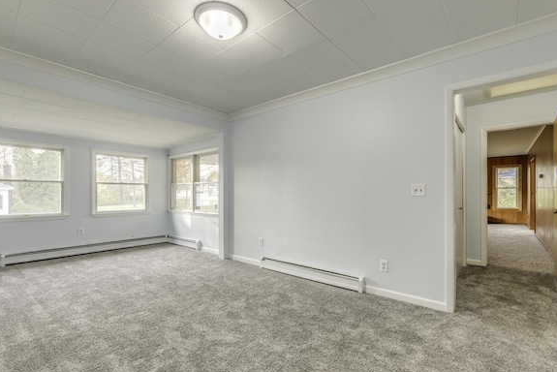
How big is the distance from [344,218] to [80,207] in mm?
4957

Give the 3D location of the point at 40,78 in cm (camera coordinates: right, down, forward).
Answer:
(-233, -105, 276)

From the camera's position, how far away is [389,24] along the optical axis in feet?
6.93

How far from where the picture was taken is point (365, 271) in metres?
3.02

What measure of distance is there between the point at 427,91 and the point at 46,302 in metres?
4.40

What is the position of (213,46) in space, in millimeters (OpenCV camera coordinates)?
(-583, -1260, 2496)

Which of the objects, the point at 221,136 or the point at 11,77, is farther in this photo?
the point at 221,136

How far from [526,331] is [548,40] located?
231 cm

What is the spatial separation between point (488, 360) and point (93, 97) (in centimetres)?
430

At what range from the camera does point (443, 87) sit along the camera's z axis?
99.2 inches

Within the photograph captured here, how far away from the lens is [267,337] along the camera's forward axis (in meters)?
2.11

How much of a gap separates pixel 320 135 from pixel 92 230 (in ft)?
15.7

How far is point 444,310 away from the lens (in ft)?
8.12

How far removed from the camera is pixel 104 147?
558 centimetres

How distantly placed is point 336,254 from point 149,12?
295 cm

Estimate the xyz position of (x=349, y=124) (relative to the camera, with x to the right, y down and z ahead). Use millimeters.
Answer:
(840, -725, 3173)

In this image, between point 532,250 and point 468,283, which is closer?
point 468,283

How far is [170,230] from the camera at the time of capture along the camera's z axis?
252 inches

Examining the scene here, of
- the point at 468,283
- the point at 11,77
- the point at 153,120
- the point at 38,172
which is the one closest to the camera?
the point at 11,77

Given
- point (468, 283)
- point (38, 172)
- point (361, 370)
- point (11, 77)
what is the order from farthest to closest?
point (38, 172) → point (468, 283) → point (11, 77) → point (361, 370)

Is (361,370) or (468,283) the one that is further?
(468,283)

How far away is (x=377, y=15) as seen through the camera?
6.59 ft

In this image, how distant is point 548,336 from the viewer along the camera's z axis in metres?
2.00
